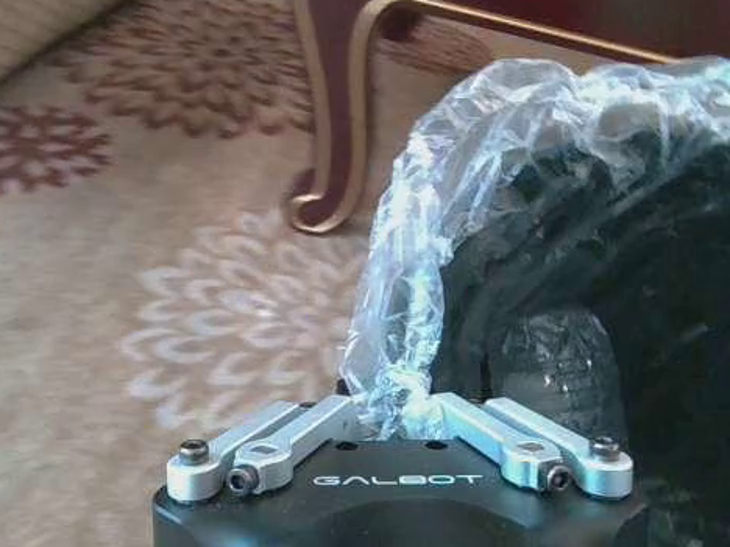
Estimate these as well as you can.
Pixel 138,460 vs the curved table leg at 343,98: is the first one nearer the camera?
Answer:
yes
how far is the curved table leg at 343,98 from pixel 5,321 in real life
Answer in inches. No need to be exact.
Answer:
16 inches
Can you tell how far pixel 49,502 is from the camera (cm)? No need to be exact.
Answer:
The depth is 49 centimeters.
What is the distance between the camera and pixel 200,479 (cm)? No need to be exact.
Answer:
Roughly 13 centimeters from the viewpoint.
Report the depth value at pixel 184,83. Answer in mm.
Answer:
Approximately 1016 millimeters.
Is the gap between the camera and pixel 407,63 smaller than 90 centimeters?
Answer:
no
